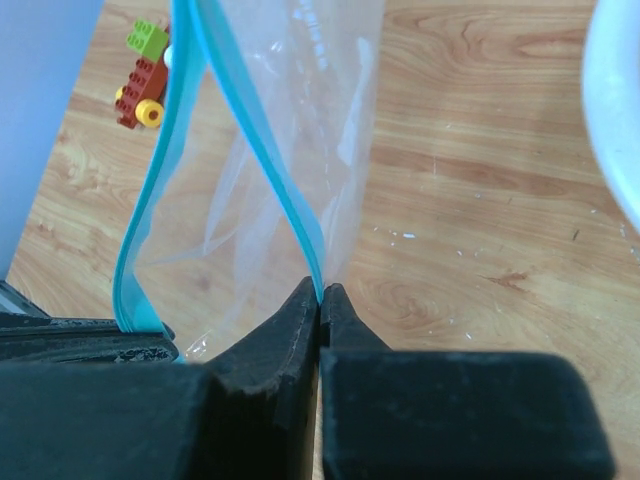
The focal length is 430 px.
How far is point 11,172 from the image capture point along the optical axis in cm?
58.8

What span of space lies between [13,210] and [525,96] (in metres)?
0.649

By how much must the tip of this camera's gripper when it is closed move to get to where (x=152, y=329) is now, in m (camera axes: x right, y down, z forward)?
(-0.066, 0.018, 0.021)

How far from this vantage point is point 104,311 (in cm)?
46.4

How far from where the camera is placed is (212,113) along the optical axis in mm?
431

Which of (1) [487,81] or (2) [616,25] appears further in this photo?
(1) [487,81]

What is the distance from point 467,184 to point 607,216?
85 millimetres

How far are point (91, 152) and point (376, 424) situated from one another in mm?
589

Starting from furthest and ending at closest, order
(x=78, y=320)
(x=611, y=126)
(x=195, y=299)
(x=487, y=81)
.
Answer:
(x=195, y=299), (x=487, y=81), (x=78, y=320), (x=611, y=126)

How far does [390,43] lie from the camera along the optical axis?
33.9 cm

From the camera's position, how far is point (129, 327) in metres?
0.164

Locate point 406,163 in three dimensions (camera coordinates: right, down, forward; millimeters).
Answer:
(64, -56, 314)

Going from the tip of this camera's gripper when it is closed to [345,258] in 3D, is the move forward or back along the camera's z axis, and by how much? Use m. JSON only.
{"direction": "forward", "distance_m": 0.171}

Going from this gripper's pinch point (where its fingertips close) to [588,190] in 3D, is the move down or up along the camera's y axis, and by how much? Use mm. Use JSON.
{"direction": "up", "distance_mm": 47}

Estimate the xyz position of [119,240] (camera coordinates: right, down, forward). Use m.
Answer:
(-0.217, 0.001, 0.474)

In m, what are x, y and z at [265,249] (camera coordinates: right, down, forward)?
(-0.046, 0.008, 0.369)

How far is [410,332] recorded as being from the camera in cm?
29.0

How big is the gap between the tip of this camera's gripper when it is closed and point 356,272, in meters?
0.172

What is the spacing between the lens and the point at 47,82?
58.9 centimetres

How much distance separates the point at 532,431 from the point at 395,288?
274 millimetres

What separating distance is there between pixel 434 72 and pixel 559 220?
0.142 m

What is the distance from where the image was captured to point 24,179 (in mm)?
601

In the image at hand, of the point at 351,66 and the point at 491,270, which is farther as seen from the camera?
the point at 351,66

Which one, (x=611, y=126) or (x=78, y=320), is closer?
(x=611, y=126)

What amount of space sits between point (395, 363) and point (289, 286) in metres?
0.318

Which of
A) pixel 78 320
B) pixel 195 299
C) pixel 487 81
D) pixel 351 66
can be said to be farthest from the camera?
pixel 195 299

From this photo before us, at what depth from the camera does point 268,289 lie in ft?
1.182
